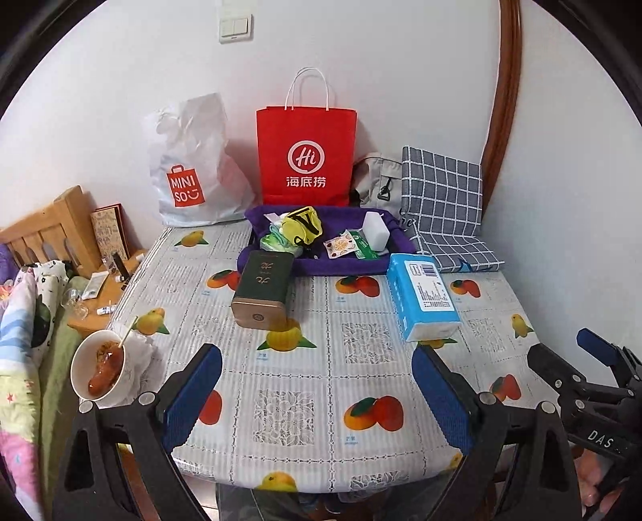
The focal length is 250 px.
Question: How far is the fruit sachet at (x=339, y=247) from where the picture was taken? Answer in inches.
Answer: 20.5 inches.

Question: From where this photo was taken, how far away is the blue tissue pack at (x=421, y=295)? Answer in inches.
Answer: 14.7 inches.

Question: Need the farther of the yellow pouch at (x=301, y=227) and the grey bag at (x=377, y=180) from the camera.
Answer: The grey bag.

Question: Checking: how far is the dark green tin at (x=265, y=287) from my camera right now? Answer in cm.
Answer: 36.2 centimeters.

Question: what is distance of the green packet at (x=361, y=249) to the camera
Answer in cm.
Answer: 51.0 centimeters.

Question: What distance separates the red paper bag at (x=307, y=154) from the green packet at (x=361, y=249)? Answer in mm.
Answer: 257 millimeters.

